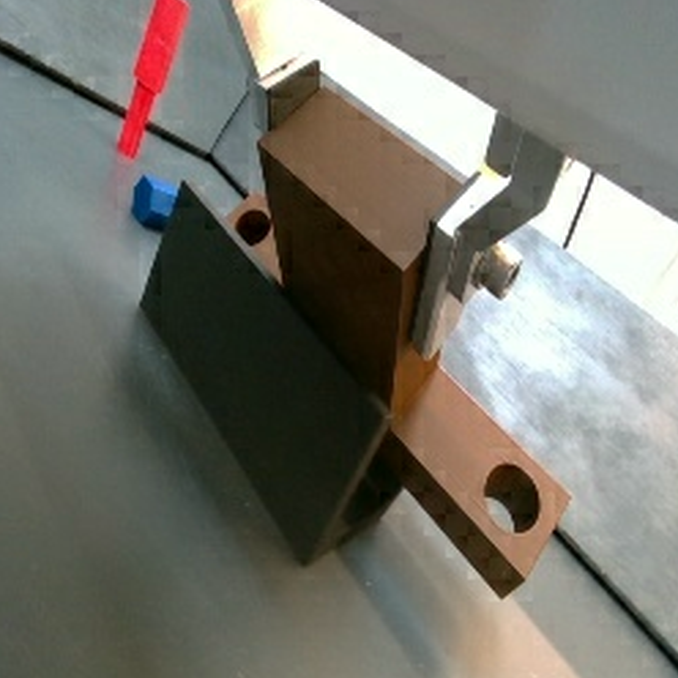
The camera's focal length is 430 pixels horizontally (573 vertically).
The spot at pixel (296, 507) sits 14.3 cm from the camera.
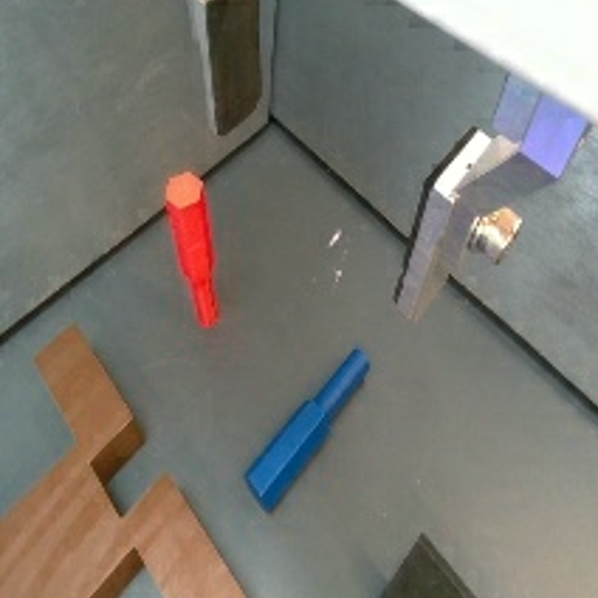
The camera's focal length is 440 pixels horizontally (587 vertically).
The spot at pixel (466, 418) sits 30.3 cm from the camera.
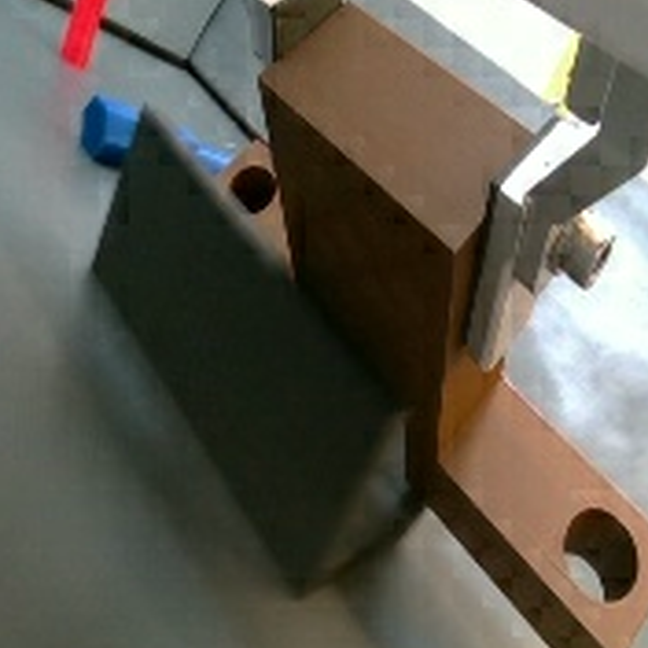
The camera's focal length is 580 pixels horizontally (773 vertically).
The spot at pixel (226, 318) sits 16.8 cm from the camera.
